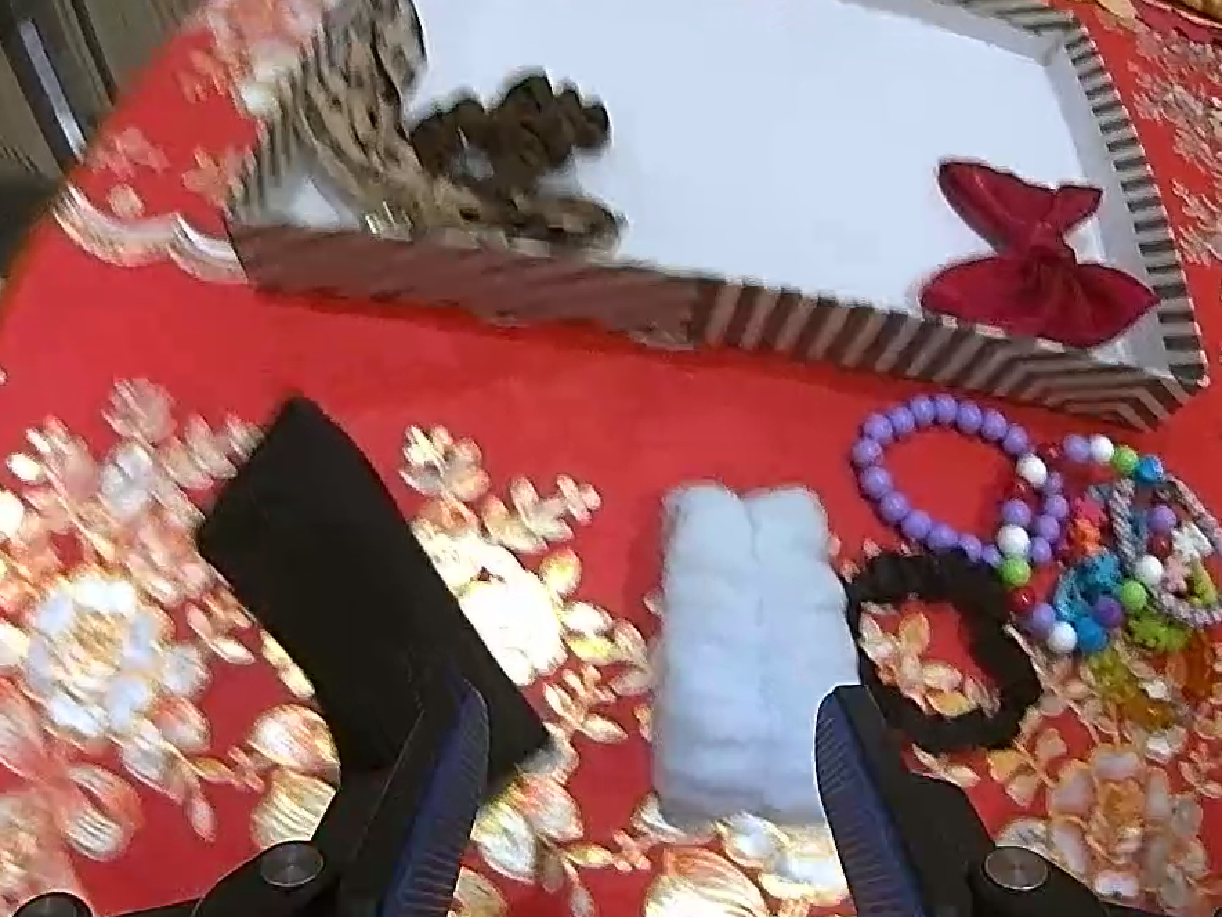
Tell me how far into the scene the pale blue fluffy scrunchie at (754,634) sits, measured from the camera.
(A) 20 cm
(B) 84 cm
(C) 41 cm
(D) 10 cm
A
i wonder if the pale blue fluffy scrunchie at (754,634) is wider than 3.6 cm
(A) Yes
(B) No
A
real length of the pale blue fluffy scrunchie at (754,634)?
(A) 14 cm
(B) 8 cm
B
